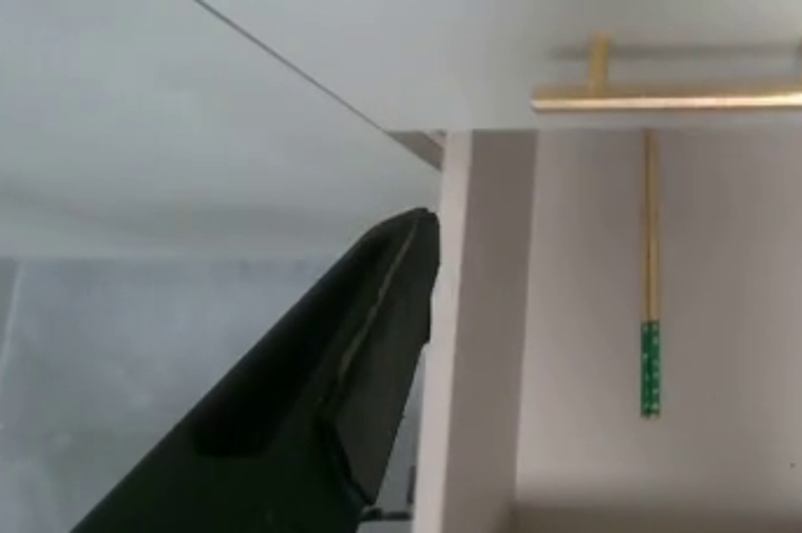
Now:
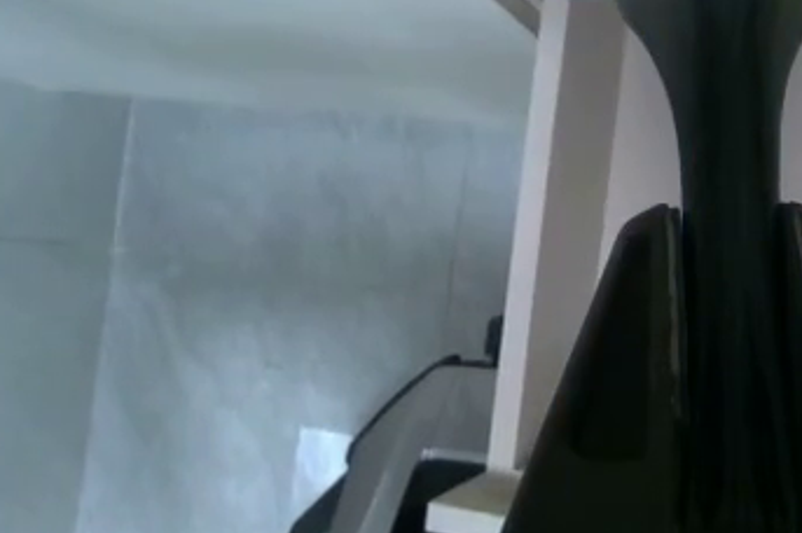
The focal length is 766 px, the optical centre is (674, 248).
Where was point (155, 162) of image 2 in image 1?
[43, 326]
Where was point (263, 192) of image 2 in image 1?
[164, 350]
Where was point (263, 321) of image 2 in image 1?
hidden
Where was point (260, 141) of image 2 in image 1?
[162, 295]
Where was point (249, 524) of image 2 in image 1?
out of view
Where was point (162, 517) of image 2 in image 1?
out of view
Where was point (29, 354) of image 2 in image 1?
out of view
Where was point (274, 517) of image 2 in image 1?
out of view
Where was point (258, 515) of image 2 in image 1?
out of view
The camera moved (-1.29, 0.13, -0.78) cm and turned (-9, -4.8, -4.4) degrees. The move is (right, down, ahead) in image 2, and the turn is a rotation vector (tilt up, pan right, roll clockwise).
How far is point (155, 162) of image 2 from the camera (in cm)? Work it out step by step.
Same point in image 1: (43, 326)
Lens distortion: too large to triangulate
Estimated depth ~ 108.4 cm
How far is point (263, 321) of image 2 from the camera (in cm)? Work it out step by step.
Same point in image 1: hidden, so can't triangulate
Estimated depth ~ 106.8 cm
